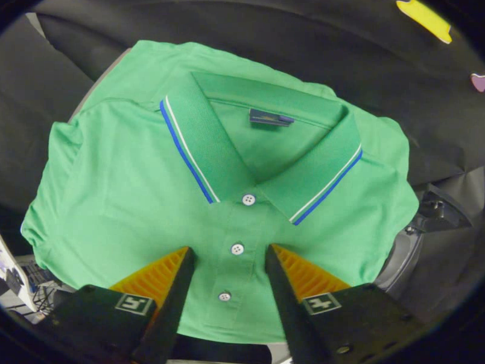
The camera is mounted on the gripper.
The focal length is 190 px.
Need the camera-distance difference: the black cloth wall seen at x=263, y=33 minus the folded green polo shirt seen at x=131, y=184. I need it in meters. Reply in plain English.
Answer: The black cloth wall seen at x=263, y=33 is farther by 0.230 meters.
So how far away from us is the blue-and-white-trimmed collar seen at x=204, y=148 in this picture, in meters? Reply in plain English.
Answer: Roughly 0.135 meters.
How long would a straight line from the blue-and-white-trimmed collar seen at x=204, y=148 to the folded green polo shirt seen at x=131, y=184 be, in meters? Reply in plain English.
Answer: Roughly 0.066 meters in a straight line.
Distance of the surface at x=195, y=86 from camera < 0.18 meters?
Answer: Yes
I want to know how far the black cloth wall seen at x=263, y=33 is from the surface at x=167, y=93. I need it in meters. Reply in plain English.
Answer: Estimated: 0.442 meters.
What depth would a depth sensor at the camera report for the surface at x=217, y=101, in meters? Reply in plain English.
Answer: It's roughly 0.147 meters from the lens.
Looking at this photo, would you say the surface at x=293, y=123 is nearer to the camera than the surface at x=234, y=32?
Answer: Yes
